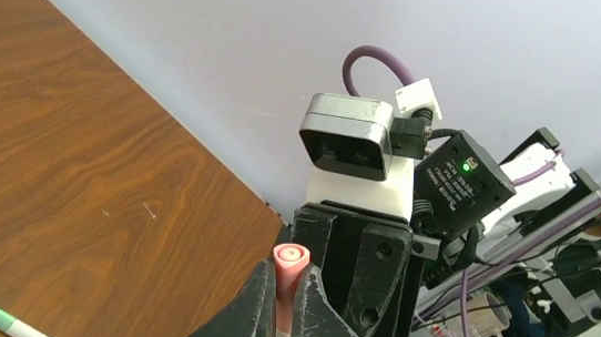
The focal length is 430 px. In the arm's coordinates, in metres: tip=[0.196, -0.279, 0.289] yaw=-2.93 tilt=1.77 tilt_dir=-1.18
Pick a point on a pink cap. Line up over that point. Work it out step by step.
Pink cap: pixel (289, 272)
Going straight down, the gripper lands at: (288, 274)
Gap right in the picture ≈ -0.006 m
Gap up in the picture ≈ -0.010 m
Picture right, in the arm's axes = (cos(yaw), sin(yaw)) = (cos(-2.93), sin(-2.93)) = (-0.978, -0.210)
Picture up, in the arm's axes = (-sin(yaw), cos(yaw)) = (0.210, -0.978)
Move = gap right × picture right + gap up × picture up = -0.006 × (-0.978, -0.210) + (-0.010) × (0.210, -0.978) = (0.004, 0.011) m
New position = tip + move = (0.196, -0.279) + (0.004, 0.011) = (0.200, -0.268) m
Distance to move = √(0.004² + 0.011²) = 0.012 m
Already lined up (within 0.02 m)? 0.012 < 0.02, so yes
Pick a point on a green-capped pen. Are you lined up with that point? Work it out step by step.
Green-capped pen: pixel (17, 329)
Going straight down, the gripper lands at: (288, 274)
Gap right in the picture ≈ -0.052 m
Gap up in the picture ≈ 0.119 m, after correcting for the viewing angle (in raw pixels, the point is below the landing spot)
Picture right, in the arm's axes = (cos(yaw), sin(yaw)) = (cos(-2.93), sin(-2.93)) = (-0.978, -0.210)
Picture up, in the arm's axes = (-sin(yaw), cos(yaw)) = (0.210, -0.978)
Move = gap right × picture right + gap up × picture up = -0.052 × (-0.978, -0.210) + 0.119 × (0.210, -0.978) = (0.076, -0.105) m
New position = tip + move = (0.196, -0.279) + (0.076, -0.105) = (0.272, -0.384) m
Distance to move = √(0.076² + (-0.105)²) = 0.130 m
Lined up (within 0.02 m)? 0.130 ≥ 0.02, so no
